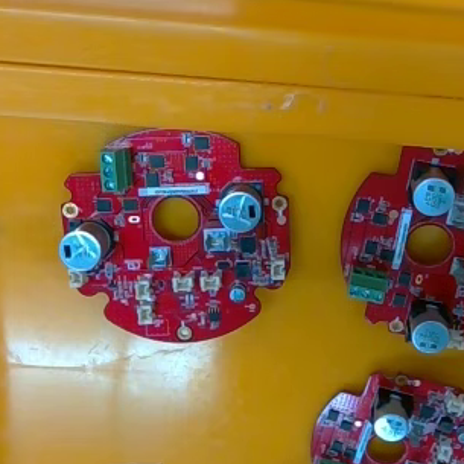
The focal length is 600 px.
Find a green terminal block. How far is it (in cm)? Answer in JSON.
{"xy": [114, 171], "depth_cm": 22.9}
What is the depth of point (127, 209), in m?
0.242
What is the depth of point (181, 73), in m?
0.165
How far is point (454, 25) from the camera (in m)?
0.203
